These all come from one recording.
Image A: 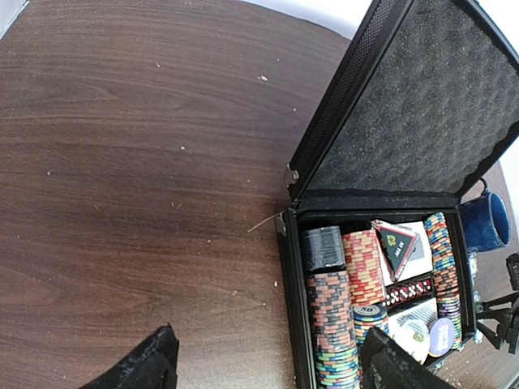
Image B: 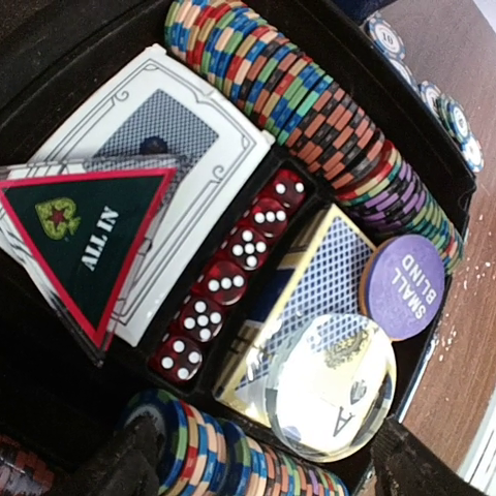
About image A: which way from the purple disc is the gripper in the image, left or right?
Left.
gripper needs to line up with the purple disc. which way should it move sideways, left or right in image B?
Right.
